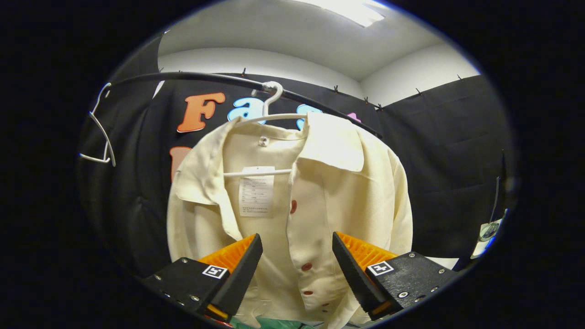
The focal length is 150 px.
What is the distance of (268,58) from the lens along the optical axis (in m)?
1.505

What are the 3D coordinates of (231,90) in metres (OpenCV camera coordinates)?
(-0.430, -0.617, 0.822)

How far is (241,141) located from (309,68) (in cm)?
224.5

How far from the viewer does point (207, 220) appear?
0.189m

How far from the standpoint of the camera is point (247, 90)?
0.860 meters

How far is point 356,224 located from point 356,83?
9.547 ft

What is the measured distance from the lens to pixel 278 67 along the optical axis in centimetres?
153.6

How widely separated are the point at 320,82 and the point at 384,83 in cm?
103.9

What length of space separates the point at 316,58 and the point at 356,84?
36.65 inches

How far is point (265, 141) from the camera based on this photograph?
0.253 metres

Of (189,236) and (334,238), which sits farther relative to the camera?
(189,236)

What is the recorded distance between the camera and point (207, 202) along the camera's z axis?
0.621 feet

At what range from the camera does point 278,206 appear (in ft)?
0.740

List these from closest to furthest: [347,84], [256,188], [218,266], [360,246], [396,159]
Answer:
1. [218,266]
2. [360,246]
3. [396,159]
4. [256,188]
5. [347,84]

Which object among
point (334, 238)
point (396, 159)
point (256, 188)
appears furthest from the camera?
point (256, 188)

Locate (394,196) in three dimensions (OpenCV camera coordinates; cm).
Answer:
(13.9, 4.5, 16.2)

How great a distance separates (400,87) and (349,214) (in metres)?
2.261

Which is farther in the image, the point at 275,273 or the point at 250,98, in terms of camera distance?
the point at 250,98

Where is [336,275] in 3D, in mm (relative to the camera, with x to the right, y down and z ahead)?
(73, 206, 175)

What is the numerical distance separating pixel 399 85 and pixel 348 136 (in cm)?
223.5

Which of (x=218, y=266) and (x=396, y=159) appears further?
(x=396, y=159)

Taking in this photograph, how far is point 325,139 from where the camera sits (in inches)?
6.72

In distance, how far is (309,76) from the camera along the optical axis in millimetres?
1699
